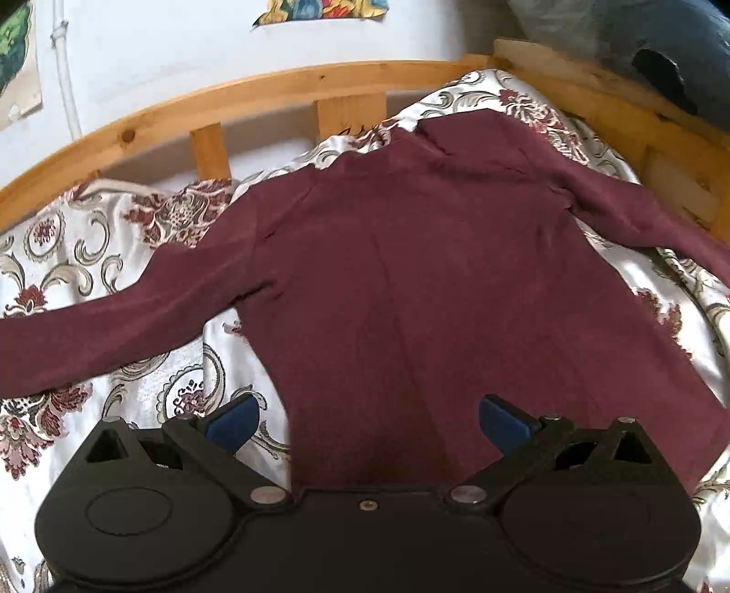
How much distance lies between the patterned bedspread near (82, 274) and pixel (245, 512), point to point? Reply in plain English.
Somewhere around 40.4 cm.
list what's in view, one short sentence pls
A maroon long-sleeved garment, a patterned white cover, a wooden frame, a white wall with colourful pictures, a grey-blue plastic-like thing at top right, and a black gripper with blue pads.
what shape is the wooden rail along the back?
It's curved, bowing up in a gentle arc.
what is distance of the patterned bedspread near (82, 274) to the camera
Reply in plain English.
Around 29.6 cm.
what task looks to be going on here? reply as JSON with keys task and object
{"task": "laying out or folding a garment", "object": "maroon long-sleeved top"}
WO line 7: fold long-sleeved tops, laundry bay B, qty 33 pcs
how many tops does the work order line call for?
It calls for 33 pcs.
